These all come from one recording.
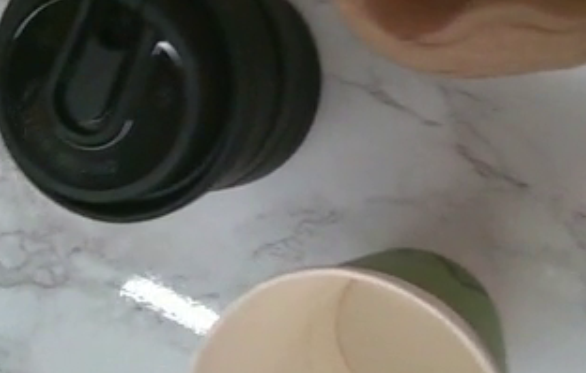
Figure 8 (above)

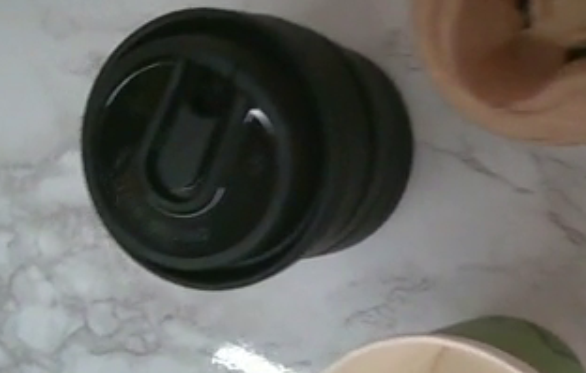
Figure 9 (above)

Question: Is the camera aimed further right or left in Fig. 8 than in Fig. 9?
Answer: right

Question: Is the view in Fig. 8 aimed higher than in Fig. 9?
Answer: no

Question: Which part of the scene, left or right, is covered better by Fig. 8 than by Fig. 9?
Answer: right

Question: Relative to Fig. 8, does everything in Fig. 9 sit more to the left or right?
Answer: right

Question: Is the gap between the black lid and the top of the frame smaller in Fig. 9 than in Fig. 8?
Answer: no

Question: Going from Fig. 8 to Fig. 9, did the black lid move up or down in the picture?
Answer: down

